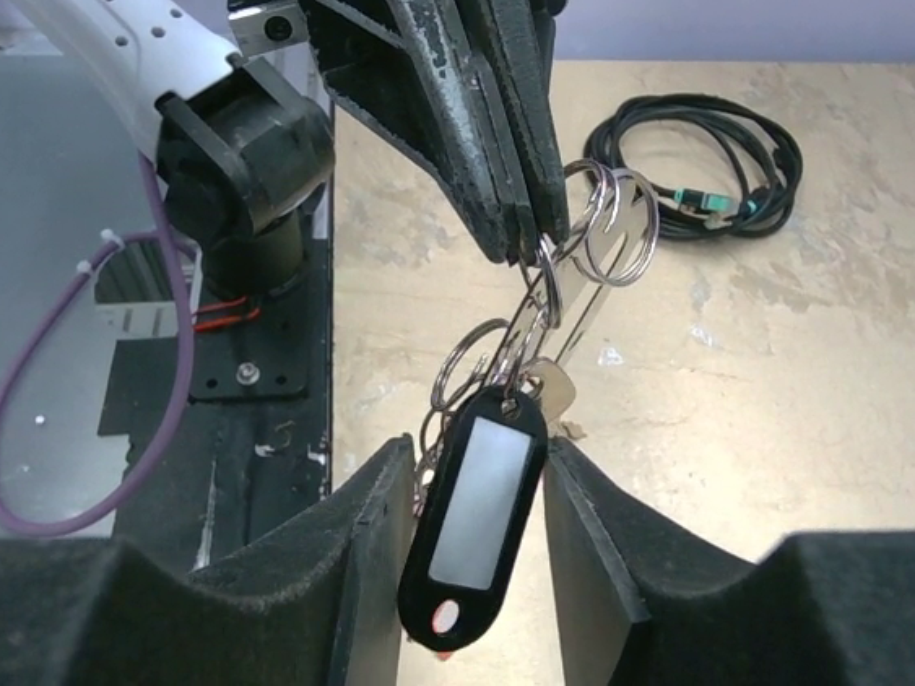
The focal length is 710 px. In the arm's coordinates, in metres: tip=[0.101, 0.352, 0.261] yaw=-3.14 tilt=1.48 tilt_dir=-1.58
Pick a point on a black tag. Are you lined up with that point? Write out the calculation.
Black tag: pixel (478, 530)
Spot straight below the gripper: (480, 430)
Gap right in the picture ≈ 0.000 m
Gap up in the picture ≈ -0.023 m
Picture right, in the arm's axes = (cos(yaw), sin(yaw)) = (cos(-3.14), sin(-3.14)) = (-1.000, -0.002)
Picture up, in the arm's axes = (-sin(yaw), cos(yaw)) = (0.002, -1.000)
Move = gap right × picture right + gap up × picture up = 0.000 × (-1.000, -0.002) + (-0.023) × (0.002, -1.000) = (0.000, 0.023) m
Goal = tip + move = (0.101, 0.352) + (0.000, 0.023) = (0.101, 0.375) m
Distance to move = √(0.000² + 0.023²) = 0.023 m
Lined up (within 0.02 m)? 0.023 ≥ 0.02, so no
